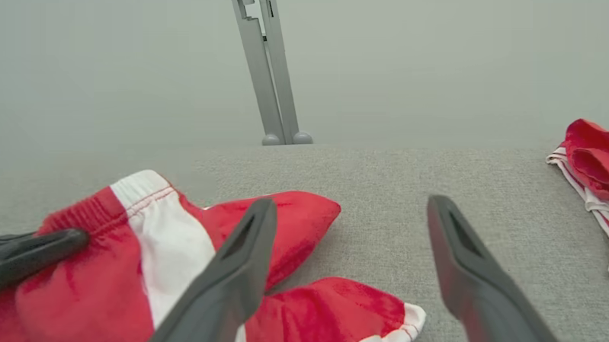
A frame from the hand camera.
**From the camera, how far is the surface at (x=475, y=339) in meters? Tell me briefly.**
Somewhere near 0.071 metres.

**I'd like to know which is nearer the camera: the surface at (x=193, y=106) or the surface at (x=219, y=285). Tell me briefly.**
The surface at (x=219, y=285) is nearer.

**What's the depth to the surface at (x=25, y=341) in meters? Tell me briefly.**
I'd estimate 0.147 metres.

